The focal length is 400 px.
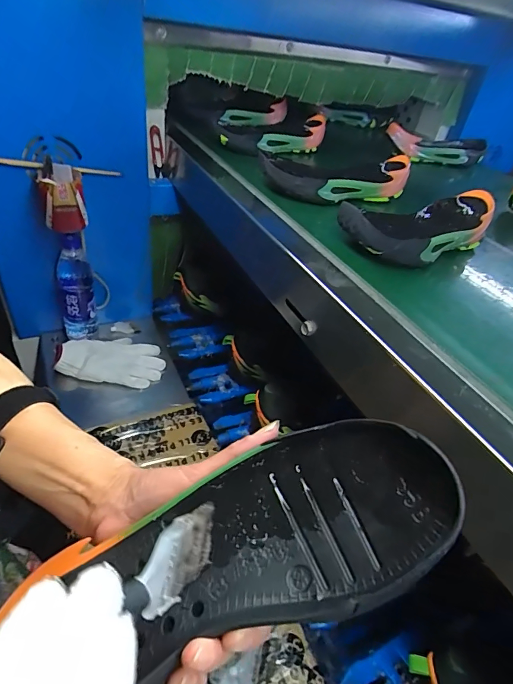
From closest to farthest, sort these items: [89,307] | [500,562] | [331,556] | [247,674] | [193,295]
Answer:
[331,556] < [247,674] < [500,562] < [89,307] < [193,295]

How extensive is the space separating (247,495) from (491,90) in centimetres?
113.3

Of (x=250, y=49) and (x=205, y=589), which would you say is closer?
(x=205, y=589)

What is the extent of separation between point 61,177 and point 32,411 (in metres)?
0.49

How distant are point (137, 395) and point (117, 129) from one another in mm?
493

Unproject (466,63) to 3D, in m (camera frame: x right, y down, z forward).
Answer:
(0.472, -0.625, 0.907)

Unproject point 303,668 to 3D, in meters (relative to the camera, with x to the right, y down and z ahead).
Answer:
(0.055, 0.382, 0.472)

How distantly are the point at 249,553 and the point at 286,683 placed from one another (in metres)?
0.36

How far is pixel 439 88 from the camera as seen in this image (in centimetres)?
93.7

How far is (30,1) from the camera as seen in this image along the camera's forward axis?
0.60 m

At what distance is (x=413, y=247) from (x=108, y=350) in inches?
23.04

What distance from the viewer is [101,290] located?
845mm

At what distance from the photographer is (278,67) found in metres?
0.75

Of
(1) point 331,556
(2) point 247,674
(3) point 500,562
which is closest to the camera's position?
(1) point 331,556

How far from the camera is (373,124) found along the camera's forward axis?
1.04 metres

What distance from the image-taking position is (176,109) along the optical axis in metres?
0.83

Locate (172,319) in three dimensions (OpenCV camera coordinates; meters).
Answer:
(-0.212, -0.058, 1.019)

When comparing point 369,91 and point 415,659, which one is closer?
point 415,659

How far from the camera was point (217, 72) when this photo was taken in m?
0.72

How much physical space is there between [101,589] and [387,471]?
151 millimetres

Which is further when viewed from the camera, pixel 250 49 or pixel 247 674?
pixel 250 49

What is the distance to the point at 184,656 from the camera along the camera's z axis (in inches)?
7.35

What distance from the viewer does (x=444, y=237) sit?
0.47 m
